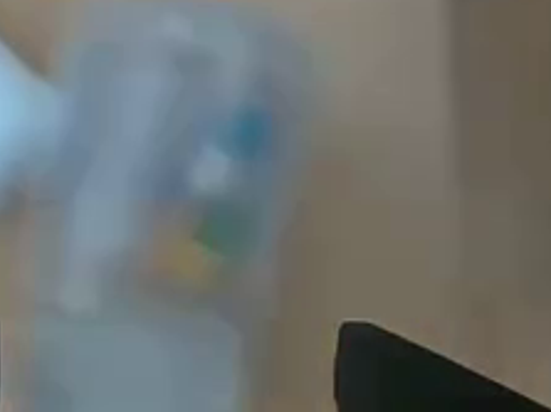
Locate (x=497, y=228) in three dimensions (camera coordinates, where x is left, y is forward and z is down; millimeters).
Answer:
(-32, 126, 3)

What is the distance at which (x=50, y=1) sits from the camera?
0.415 feet

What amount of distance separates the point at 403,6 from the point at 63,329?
7.0 cm

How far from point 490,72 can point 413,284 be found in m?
0.033

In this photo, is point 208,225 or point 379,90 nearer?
point 208,225

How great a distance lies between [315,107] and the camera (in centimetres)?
12.6

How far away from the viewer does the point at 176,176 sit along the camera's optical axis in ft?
0.342

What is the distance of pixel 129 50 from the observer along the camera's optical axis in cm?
10.4

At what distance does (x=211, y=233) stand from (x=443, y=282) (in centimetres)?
3.9

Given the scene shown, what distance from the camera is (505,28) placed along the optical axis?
12.6 cm

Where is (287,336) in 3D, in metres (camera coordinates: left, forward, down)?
(-0.001, 0.126, 0.020)

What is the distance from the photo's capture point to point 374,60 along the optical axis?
0.415 ft

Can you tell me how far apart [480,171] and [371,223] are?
0.057 ft

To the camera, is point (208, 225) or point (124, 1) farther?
point (124, 1)

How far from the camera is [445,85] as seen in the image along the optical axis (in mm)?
126

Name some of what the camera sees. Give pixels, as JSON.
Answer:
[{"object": "clear vial", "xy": [151, 299]}]

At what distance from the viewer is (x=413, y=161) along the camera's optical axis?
0.415 feet
